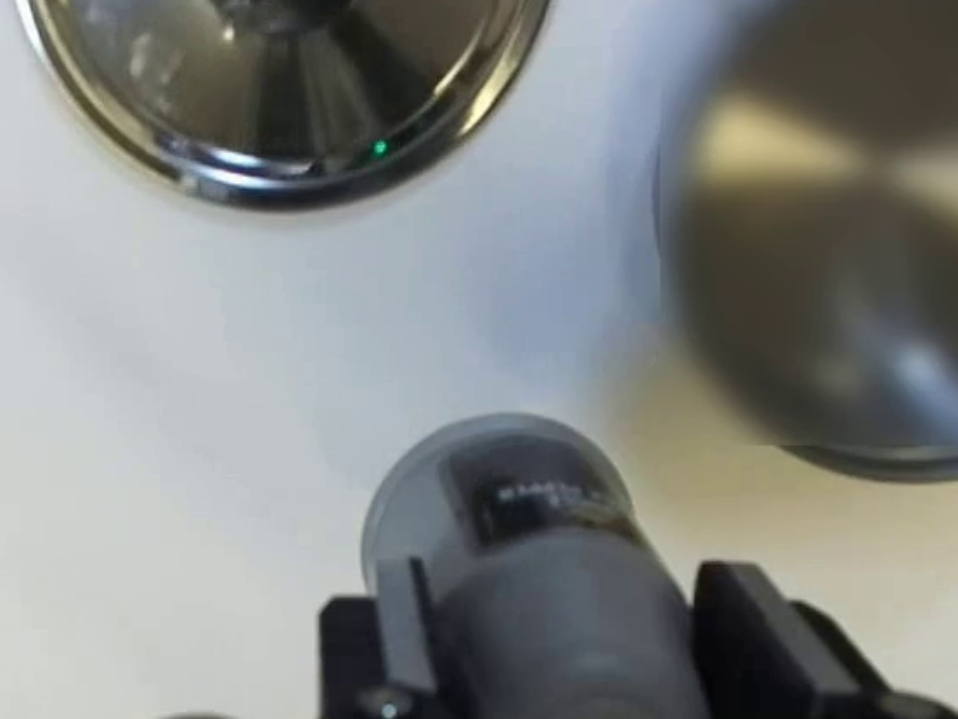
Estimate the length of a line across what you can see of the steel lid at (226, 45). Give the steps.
Real size ≈ 9.8 cm
Opposite edges: (32, 45), (530, 45)
Size in the image = 530 - 32 = 498 px
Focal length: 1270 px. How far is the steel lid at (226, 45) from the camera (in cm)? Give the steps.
Depth = focal length · real size / size in the image = 1270 · 9.8 / 498 = 25.0 cm
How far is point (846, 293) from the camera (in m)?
0.249
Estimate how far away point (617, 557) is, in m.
0.171
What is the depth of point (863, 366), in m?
0.253
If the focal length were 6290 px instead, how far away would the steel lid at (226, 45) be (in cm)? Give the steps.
Depth = focal length · real size / size in the image = 6290 · 9.8 / 498 = 123.8 cm
